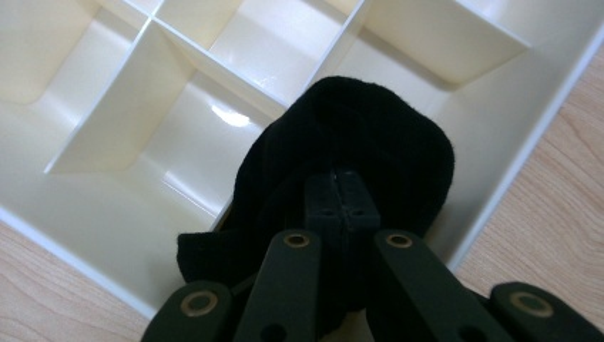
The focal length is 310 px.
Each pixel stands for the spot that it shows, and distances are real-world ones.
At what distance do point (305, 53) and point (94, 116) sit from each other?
0.095 metres

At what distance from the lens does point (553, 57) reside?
0.089m

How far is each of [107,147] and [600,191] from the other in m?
0.230

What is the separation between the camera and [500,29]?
0.104m

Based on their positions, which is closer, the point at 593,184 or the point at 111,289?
the point at 111,289

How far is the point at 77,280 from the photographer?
15.1cm

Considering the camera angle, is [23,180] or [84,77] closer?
[23,180]

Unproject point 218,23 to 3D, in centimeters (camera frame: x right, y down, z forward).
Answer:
(-3.9, -6.9, 14.5)

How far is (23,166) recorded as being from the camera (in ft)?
0.326

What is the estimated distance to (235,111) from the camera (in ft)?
0.496

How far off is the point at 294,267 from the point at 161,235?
75mm

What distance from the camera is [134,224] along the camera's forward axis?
110 millimetres

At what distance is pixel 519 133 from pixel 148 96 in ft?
0.431

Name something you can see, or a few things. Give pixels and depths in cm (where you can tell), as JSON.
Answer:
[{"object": "tray", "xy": [107, 220], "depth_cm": 10.0}, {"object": "black cloth", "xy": [356, 153]}]

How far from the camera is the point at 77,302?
0.496 ft

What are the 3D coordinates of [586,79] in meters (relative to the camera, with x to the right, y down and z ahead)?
(0.143, -0.046, 0.155)

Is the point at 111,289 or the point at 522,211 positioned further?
the point at 522,211

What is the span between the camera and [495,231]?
0.153m
